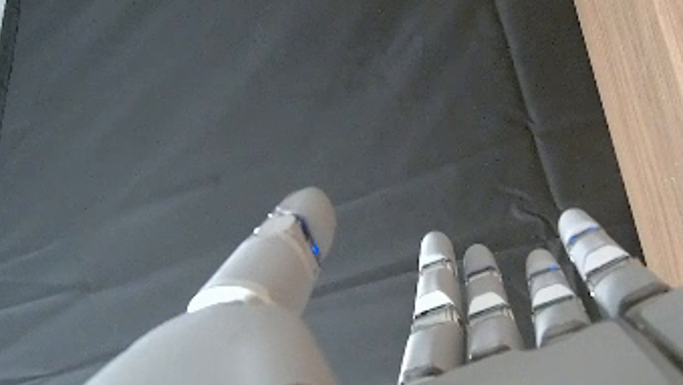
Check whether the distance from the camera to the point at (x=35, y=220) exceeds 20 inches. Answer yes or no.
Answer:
Yes.
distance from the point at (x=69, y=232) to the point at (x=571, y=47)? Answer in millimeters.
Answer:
Around 659 millimeters.
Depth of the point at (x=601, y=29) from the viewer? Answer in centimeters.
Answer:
The depth is 41.4 centimeters.
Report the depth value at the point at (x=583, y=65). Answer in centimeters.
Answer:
46.6 centimeters, roughly.
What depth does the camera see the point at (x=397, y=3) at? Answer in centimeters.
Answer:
Around 59.3 centimeters.
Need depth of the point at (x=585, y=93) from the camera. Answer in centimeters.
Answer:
Estimated at 45.4 centimeters.
